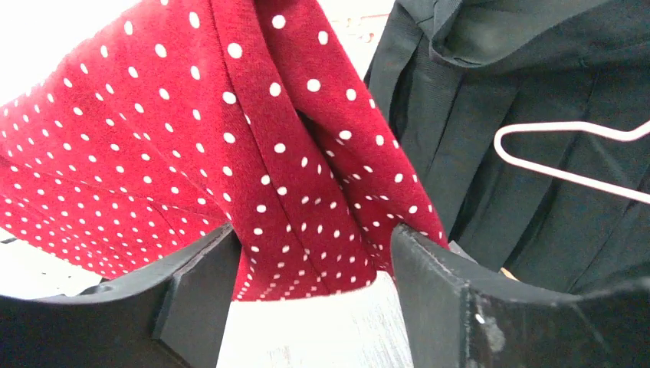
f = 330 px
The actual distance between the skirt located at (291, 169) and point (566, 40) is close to 0.18 meters.
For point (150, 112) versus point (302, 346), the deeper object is point (302, 346).
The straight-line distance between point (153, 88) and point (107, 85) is 0.02 meters.
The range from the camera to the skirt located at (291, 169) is 0.11 meters.
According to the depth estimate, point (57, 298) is 0.05 meters from the camera.
